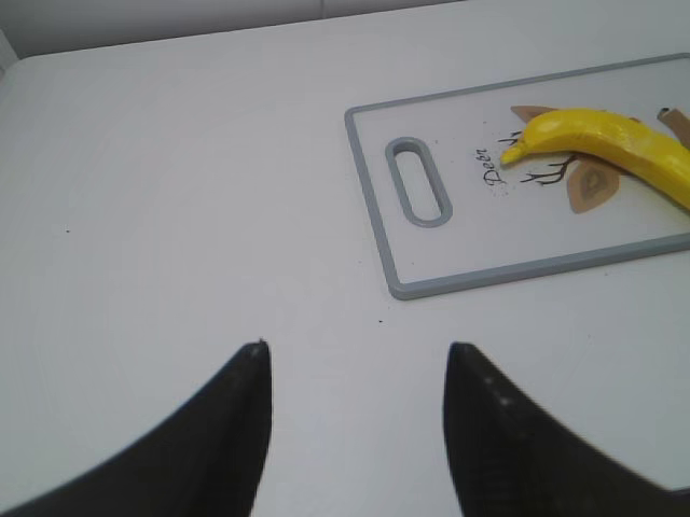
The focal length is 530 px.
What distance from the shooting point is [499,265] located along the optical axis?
1.308ft

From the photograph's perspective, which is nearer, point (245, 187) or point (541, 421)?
point (541, 421)

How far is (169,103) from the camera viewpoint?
565mm

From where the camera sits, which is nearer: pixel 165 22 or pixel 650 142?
pixel 650 142

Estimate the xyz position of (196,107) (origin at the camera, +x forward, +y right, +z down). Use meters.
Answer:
(0.559, -0.159, -0.143)

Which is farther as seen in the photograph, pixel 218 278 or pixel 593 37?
pixel 593 37

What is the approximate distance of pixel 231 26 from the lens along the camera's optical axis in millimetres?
678

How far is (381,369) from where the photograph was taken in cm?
36.0

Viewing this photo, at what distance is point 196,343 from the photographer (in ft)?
1.258

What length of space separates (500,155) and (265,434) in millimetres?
404

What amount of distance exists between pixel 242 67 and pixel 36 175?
240mm

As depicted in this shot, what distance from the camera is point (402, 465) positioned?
12.63 inches

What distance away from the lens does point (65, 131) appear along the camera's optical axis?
21.57 inches

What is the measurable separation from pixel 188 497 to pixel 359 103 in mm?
508

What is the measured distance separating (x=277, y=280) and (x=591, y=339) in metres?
0.229

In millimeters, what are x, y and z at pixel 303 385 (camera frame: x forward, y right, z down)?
(358, -30, 96)

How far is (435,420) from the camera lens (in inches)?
13.26
